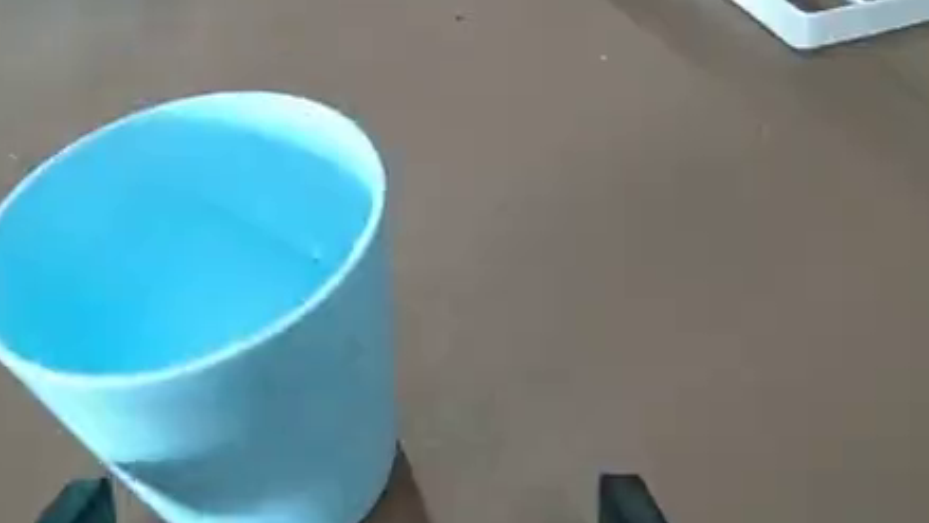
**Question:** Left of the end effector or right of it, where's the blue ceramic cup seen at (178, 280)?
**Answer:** left

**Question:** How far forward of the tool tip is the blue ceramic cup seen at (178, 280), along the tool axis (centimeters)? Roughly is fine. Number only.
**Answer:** 4

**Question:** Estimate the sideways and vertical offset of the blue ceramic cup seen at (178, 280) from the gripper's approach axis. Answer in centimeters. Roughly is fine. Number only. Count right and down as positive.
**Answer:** (-5, -3)

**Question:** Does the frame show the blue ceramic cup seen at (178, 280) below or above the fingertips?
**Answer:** above

